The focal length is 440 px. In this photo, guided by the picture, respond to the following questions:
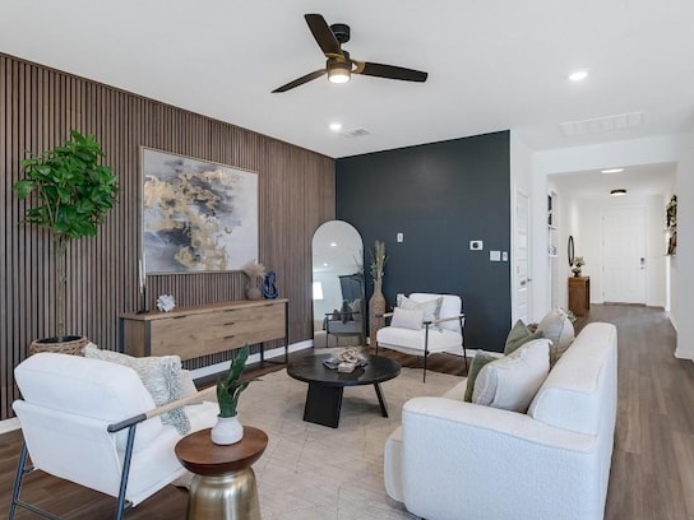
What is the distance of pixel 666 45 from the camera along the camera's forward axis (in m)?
3.08

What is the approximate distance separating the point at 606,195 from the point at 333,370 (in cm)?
941

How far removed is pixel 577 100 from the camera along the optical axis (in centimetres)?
416

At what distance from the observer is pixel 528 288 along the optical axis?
19.1 ft

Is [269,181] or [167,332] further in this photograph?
[269,181]

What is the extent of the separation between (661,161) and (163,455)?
20.4 ft

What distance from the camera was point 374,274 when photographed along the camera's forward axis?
6.09m

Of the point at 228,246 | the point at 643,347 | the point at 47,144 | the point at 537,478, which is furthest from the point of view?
the point at 643,347

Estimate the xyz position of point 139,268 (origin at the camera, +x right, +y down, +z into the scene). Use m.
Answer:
(-1.93, 0.08, 4.06)

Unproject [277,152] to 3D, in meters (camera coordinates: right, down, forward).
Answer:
(-0.89, -1.37, 5.57)

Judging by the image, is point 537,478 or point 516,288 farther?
point 516,288

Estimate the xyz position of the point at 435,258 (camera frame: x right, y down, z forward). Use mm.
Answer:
(1164, -22, 5738)

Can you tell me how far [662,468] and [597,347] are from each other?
1033 millimetres

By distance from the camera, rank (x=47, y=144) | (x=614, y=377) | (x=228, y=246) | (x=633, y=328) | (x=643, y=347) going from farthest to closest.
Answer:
(x=633, y=328) → (x=643, y=347) → (x=228, y=246) → (x=47, y=144) → (x=614, y=377)

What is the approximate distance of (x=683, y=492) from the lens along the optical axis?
2.30 metres

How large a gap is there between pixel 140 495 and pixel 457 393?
1.63m

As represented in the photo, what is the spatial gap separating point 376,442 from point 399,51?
108 inches

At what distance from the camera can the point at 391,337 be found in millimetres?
4612

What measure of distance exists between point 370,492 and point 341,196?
4.84 m

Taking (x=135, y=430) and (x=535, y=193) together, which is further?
(x=535, y=193)

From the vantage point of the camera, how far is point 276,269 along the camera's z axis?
5.52 m

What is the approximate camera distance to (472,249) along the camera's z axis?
5.46 metres

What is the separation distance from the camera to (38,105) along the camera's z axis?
336 cm
